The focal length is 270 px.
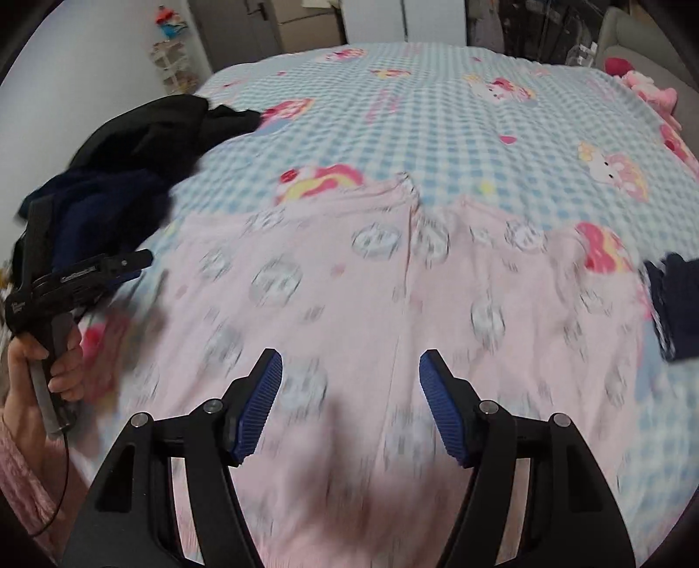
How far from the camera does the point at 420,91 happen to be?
45.0 centimetres

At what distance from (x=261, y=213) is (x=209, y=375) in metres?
0.181

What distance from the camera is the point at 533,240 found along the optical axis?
0.206 metres

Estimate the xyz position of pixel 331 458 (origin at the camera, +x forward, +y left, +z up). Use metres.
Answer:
(0.142, 0.009, -0.106)

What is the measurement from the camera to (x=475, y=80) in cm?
47.6

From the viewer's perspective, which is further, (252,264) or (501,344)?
(252,264)

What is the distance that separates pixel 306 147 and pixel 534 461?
42.6 centimetres

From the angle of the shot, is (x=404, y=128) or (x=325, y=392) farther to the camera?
(x=404, y=128)

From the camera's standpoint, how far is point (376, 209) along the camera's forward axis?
0.827 ft

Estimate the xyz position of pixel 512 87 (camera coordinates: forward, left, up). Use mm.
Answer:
(447, -426, 511)

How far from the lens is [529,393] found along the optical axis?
13.9 cm

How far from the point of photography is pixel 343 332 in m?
0.186

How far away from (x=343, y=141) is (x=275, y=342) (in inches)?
12.31

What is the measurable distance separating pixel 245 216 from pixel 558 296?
1.065ft

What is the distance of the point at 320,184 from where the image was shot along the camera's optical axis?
0.982 feet

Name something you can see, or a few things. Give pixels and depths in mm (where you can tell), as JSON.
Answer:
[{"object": "blue-and-white checked bedsheet", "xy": [437, 118], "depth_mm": 372}, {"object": "pink knitted sleeve", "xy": [22, 472]}, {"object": "pale pink garment", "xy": [371, 284], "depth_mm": 204}]

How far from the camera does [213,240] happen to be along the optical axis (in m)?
0.267
